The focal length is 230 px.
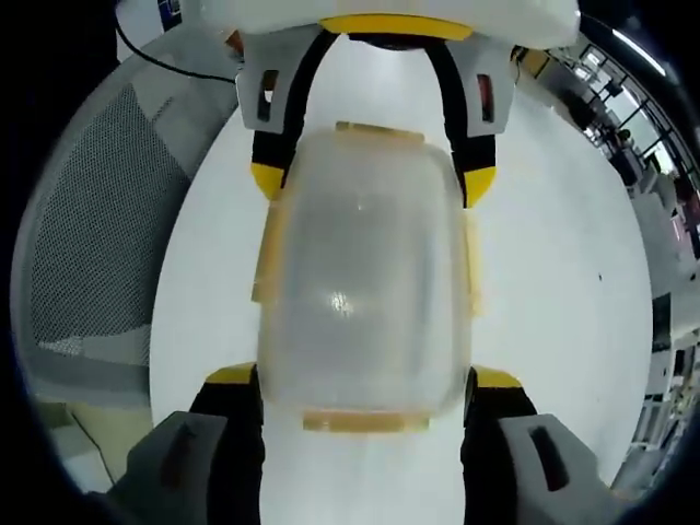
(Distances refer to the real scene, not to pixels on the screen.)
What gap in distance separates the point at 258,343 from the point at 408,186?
0.585 ft

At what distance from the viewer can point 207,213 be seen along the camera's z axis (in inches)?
7.33

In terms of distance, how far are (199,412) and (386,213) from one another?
178mm

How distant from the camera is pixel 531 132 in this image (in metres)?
0.290

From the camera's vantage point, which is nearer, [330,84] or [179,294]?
[179,294]

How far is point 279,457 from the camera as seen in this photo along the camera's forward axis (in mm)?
136

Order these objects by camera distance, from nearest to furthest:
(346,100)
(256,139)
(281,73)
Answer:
1. (281,73)
2. (256,139)
3. (346,100)

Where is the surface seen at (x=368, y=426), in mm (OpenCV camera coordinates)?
(5, 82, 99)

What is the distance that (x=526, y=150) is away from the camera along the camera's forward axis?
0.266 m

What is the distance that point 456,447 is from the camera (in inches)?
5.90

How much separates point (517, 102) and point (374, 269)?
1.726ft

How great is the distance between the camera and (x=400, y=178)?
0.187 meters

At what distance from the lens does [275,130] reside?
0.090 meters

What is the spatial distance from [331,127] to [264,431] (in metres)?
0.306

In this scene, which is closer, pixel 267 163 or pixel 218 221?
pixel 267 163

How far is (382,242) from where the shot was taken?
0.183 metres

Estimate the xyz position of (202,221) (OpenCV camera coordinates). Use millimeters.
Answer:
(-149, -43, 184)
